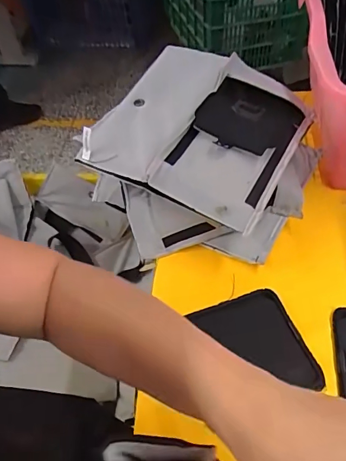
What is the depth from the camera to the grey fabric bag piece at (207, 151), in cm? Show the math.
Edge pixels: (83, 130), (259, 220)
Real size across the line of sight: about 24.3 cm
Size in the image = sqrt((259 - 83)^2 + (220 - 130)^2) = 198 px
Focal length: about 420 px
Depth = focal length * real size / size in the image = 420 * 24.3 / 198 = 51.5 cm
